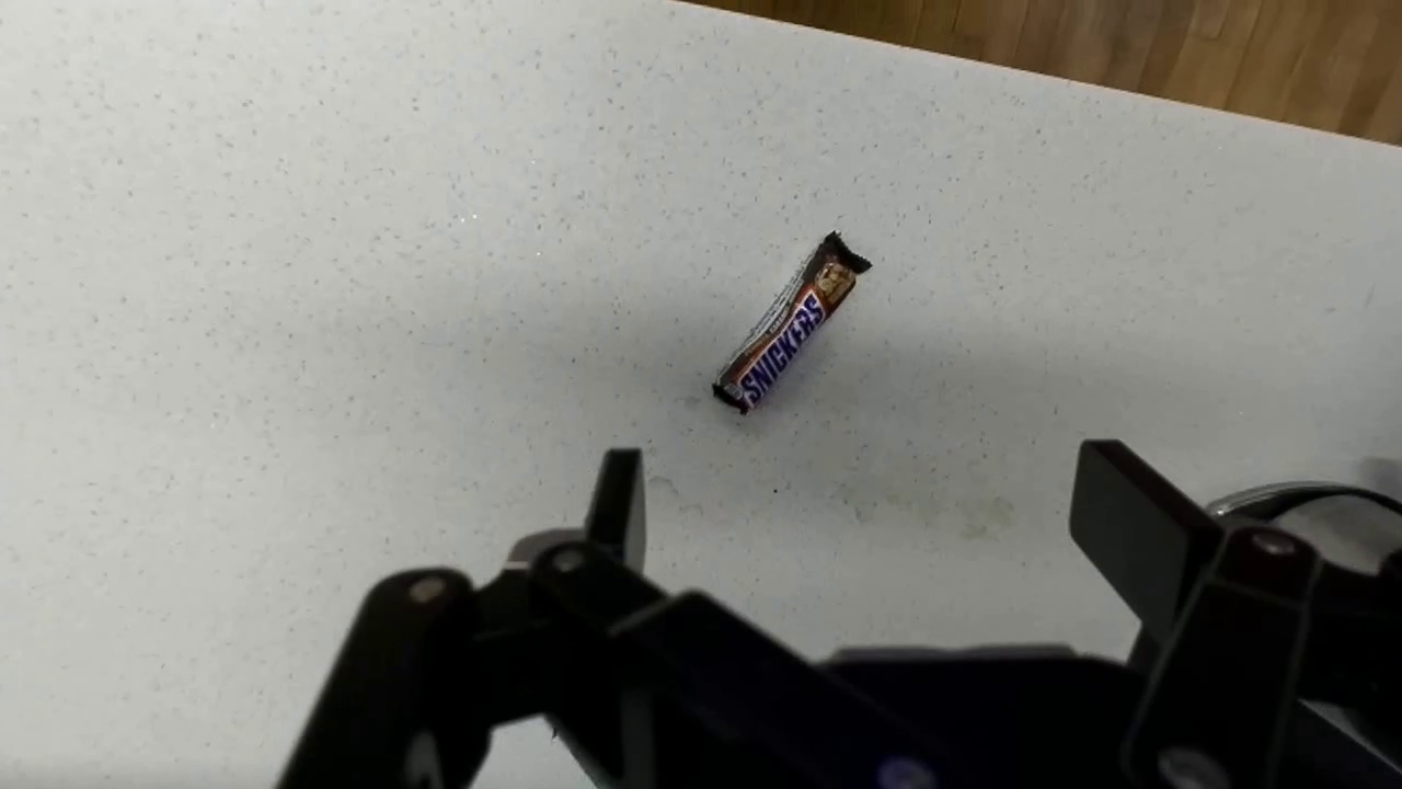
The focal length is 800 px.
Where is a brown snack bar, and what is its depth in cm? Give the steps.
Position in the image: (811, 299)
Opposite edges: (726, 402), (849, 249)
Span in pixels = √((849 - 726)² + (402 - 249)²) = 196 px
Real span ≈ 12.0 cm
Depth = focal length · real span / span in pixels = 800 · 12.0 / 196 = 49.0 cm
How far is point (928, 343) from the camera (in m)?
0.53
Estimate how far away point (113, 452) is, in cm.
48.3
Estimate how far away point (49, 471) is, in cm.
48.2
